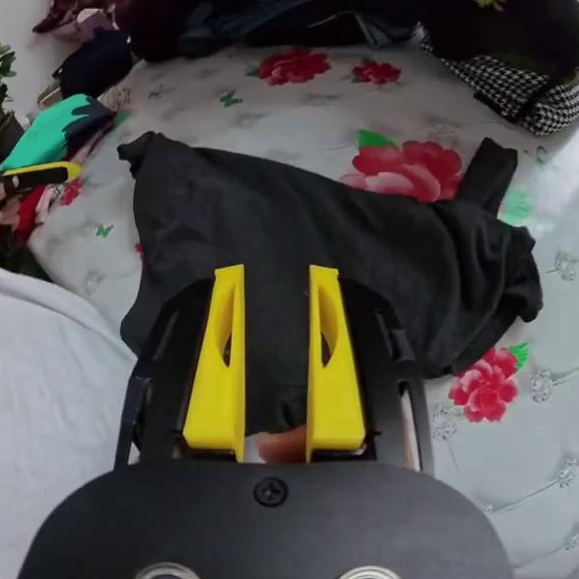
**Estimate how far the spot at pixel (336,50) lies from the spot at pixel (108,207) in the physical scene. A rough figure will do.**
50 centimetres

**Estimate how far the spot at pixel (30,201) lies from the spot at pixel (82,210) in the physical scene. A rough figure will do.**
16 centimetres

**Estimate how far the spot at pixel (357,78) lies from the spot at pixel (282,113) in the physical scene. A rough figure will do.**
14 centimetres

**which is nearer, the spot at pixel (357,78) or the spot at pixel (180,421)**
The spot at pixel (180,421)

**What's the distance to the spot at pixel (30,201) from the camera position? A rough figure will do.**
40 centimetres

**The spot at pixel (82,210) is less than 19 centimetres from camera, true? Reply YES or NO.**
NO

